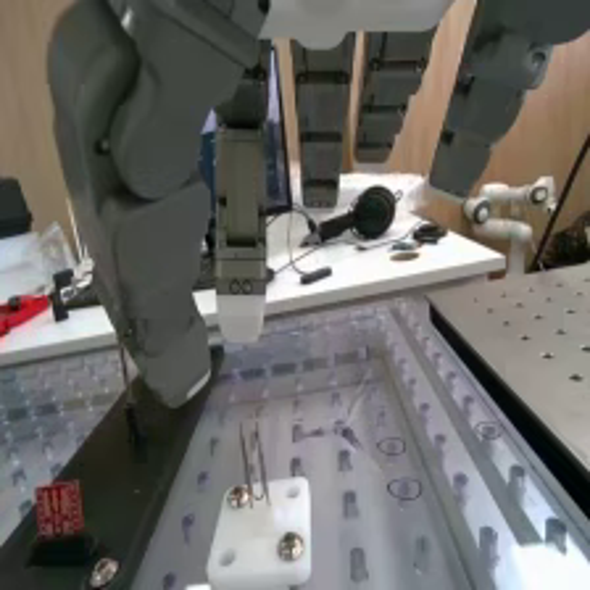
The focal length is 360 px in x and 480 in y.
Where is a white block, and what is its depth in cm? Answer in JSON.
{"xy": [269, 533], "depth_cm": 14.3}
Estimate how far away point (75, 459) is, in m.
0.207
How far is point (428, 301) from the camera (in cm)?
34.9
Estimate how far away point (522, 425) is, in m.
0.197
